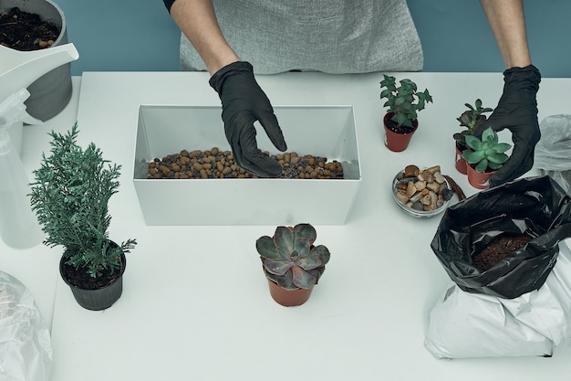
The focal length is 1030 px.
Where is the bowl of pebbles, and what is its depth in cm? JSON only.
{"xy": [421, 191], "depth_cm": 178.9}
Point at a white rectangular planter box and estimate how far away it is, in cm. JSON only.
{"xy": [237, 191], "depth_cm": 170.5}
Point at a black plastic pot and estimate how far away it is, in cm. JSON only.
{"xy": [98, 294], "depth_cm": 163.7}
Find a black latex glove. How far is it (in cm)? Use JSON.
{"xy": [516, 121], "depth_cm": 177.4}
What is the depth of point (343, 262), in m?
1.761
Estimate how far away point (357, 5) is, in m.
1.936
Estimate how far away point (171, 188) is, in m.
1.692
